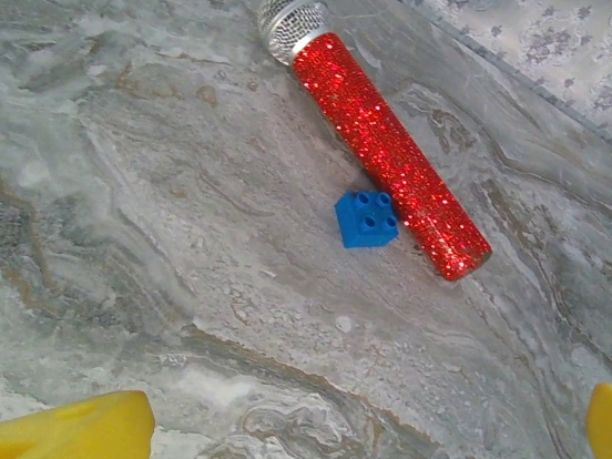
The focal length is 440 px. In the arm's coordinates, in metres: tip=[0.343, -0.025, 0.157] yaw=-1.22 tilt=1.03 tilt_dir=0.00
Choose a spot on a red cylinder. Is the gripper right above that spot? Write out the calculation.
Red cylinder: pixel (381, 148)
Spot straight below the gripper: (215, 446)
Gap right in the image: about 0.072 m
Gap up in the image: about 0.181 m
Image right, in the arm's axes = (cos(yaw), sin(yaw)) = (cos(-1.22), sin(-1.22)) = (0.344, -0.939)
Image up, in the arm's axes = (-sin(yaw), cos(yaw)) = (0.939, 0.344)
Move = gap right * image right + gap up * image up = 0.072 * (0.344, -0.939) + 0.181 * (0.939, 0.344) = (0.195, -0.005) m
Target = tip + move = (0.343, -0.025) + (0.195, -0.005) = (0.538, -0.030) m
Length of the move = sqrt(0.195^2 + (-0.005)^2) = 0.195 m
Lined up (within 0.02 m)? 0.195 >= 0.02, so no
